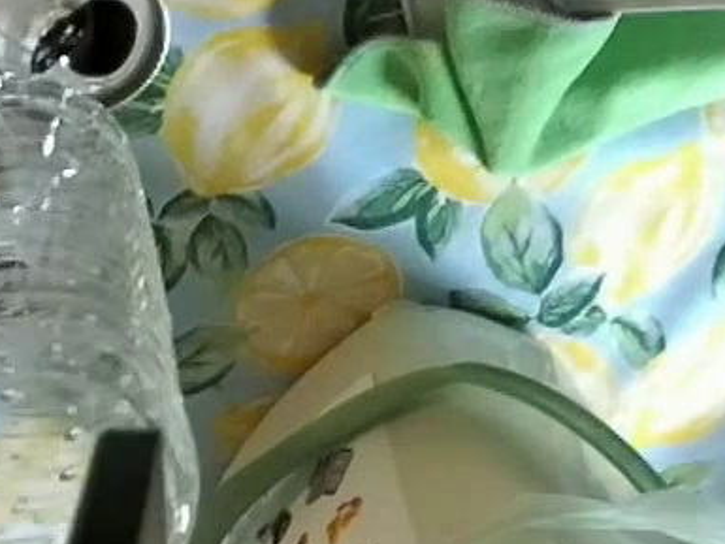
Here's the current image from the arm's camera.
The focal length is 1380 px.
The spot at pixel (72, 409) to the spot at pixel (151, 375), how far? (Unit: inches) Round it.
1 in
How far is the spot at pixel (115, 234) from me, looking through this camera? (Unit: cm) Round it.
33 cm
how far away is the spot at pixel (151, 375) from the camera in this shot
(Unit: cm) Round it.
29 cm
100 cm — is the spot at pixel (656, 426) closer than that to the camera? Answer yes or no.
yes
